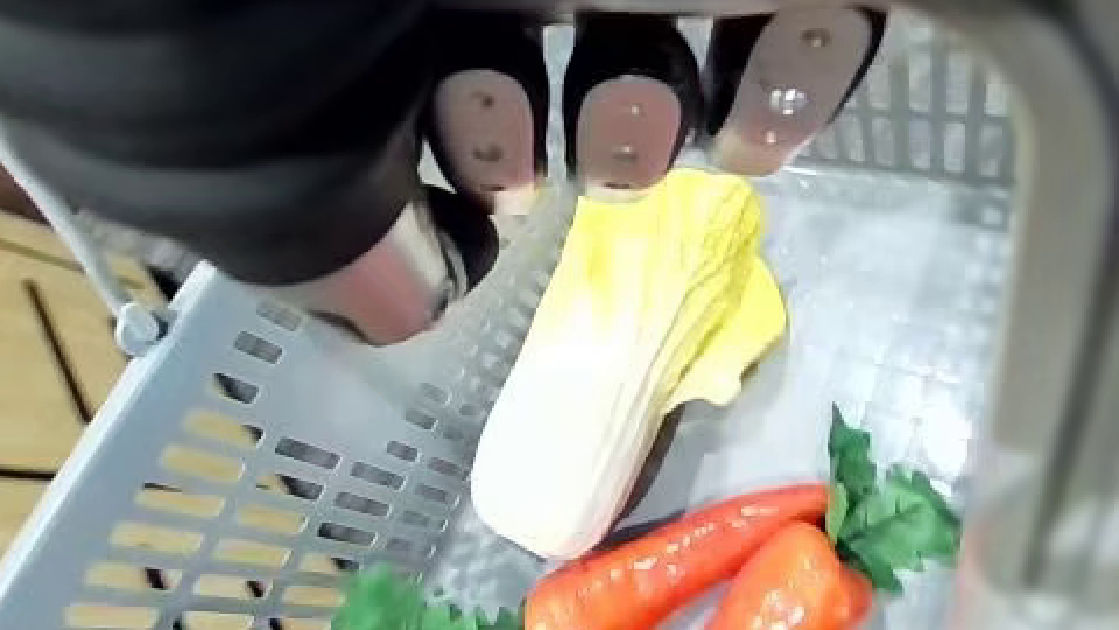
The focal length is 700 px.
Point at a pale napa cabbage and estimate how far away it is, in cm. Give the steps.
Location: (660, 306)
Endpoints: (534, 322), (725, 403)
Apparent span = sqrt((725 - 534)^2 + (403 - 322)^2) = 207 px
Physical span ≈ 8.7 cm
Distance from the camera = focal length * physical span / apparent span = 700 * 8.7 / 207 = 29.4 cm
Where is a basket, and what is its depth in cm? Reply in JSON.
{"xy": [266, 458], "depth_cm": 26.6}
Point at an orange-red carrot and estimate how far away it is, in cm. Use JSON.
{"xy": [597, 605], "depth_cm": 27.3}
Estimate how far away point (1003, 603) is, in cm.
9.9
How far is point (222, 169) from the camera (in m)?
0.064
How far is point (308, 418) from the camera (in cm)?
27.6
